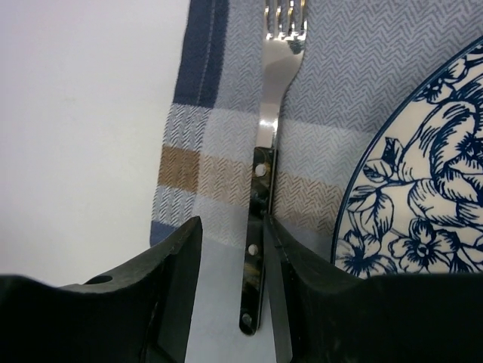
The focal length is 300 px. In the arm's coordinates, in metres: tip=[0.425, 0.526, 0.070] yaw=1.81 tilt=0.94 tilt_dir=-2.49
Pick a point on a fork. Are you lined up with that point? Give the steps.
Fork: at (285, 17)
Going straight down, the gripper lands at: (252, 216)
Offset right in the picture ≈ 0.022 m
Offset up in the picture ≈ 0.103 m
Picture right, in the arm's axes = (cos(yaw), sin(yaw)) = (cos(1.81), sin(1.81)) = (-0.237, 0.972)
Picture up, in the arm's axes = (-sin(yaw), cos(yaw)) = (-0.972, -0.237)
Move = offset right · picture right + offset up · picture up = 0.022 · (-0.237, 0.972) + 0.103 · (-0.972, -0.237) = (-0.105, -0.003) m
Goal = tip + move = (0.425, 0.526) + (-0.105, -0.003) = (0.320, 0.523) m
Length of the move = √((-0.105)² + (-0.003)²) = 0.105 m
Lined up (within 0.02 m)? 0.105 ≥ 0.02, so no
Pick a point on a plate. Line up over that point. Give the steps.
Plate: at (410, 217)
Going straight down, the gripper lands at: (252, 216)
Offset right in the picture ≈ 0.077 m
Offset up in the picture ≈ 0.005 m
Picture right, in the arm's axes = (cos(yaw), sin(yaw)) = (cos(1.81), sin(1.81)) = (-0.237, 0.972)
Picture up, in the arm's axes = (-sin(yaw), cos(yaw)) = (-0.972, -0.237)
Move = offset right · picture right + offset up · picture up = 0.077 · (-0.237, 0.972) + 0.005 · (-0.972, -0.237) = (-0.023, 0.074) m
Goal = tip + move = (0.425, 0.526) + (-0.023, 0.074) = (0.402, 0.600) m
Length of the move = √((-0.023)² + 0.074²) = 0.077 m
Lined up already (within 0.02 m)? 0.077 ≥ 0.02, so no
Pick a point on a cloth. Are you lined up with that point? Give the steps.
Cloth: at (371, 49)
Going straight down, the gripper lands at: (252, 216)
Offset right in the picture ≈ 0.062 m
Offset up in the picture ≈ 0.078 m
Picture right, in the arm's axes = (cos(yaw), sin(yaw)) = (cos(1.81), sin(1.81)) = (-0.237, 0.972)
Picture up, in the arm's axes = (-sin(yaw), cos(yaw)) = (-0.972, -0.237)
Move = offset right · picture right + offset up · picture up = 0.062 · (-0.237, 0.972) + 0.078 · (-0.972, -0.237) = (-0.091, 0.042) m
Goal = tip + move = (0.425, 0.526) + (-0.091, 0.042) = (0.334, 0.568) m
Length of the move = √((-0.091)² + 0.042²) = 0.100 m
Lined up (within 0.02 m)? 0.100 ≥ 0.02, so no
